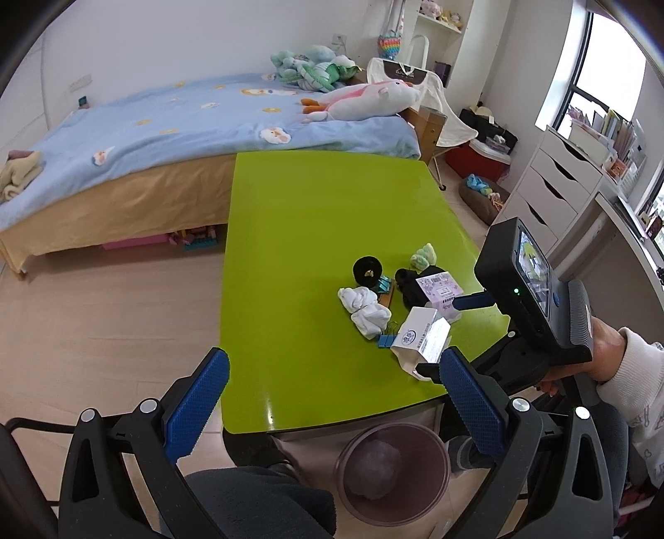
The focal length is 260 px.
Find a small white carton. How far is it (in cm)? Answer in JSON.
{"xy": [420, 341], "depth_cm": 24.9}
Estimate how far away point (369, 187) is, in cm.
50.2
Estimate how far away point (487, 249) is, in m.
0.151
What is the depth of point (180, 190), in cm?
56.9
